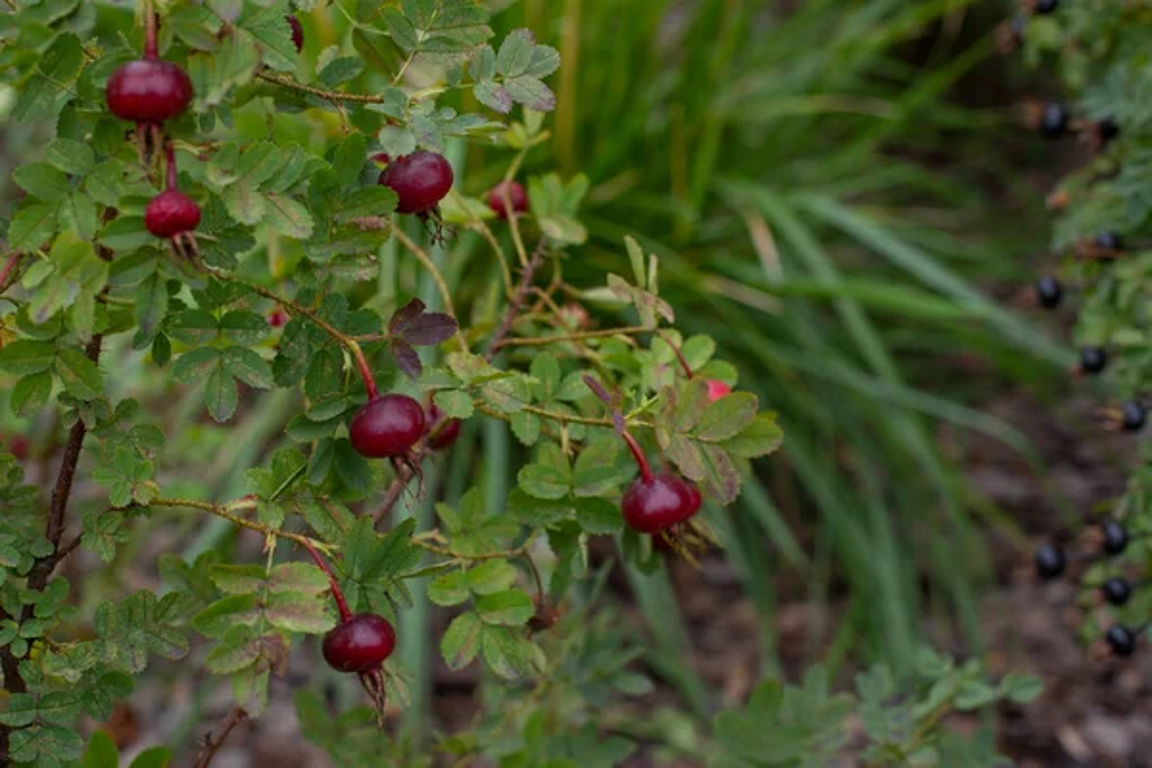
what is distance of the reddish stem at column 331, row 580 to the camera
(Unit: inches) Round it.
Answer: 13 inches
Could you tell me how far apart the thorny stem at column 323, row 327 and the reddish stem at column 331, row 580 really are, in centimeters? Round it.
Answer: 4 centimeters
